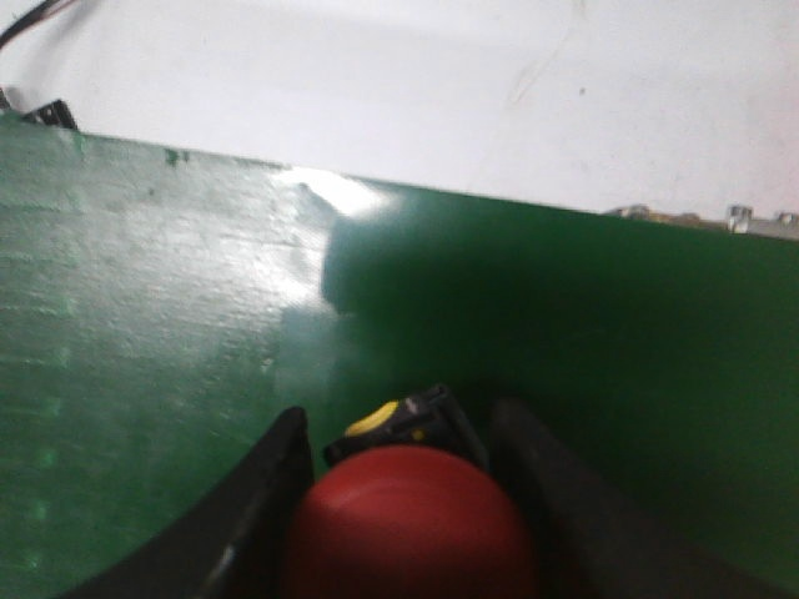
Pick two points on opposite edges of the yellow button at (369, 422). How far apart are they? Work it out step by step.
Physical size ~ 1.3 cm
Endpoints: (348, 436), (399, 404)
Apparent size = sqrt((399 - 348)**2 + (436 - 404)**2) = 60 px
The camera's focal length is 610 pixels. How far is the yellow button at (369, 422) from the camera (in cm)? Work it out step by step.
Distance from the camera = focal length * physical size / apparent size = 610 * 1.3 / 60 = 13.2 cm
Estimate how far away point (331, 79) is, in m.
0.25
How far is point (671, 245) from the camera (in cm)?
17.9
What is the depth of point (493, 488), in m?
0.09
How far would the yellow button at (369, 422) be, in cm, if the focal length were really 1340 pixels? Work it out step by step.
Distance from the camera = focal length * physical size / apparent size = 1340 * 1.3 / 60 = 29.0 cm
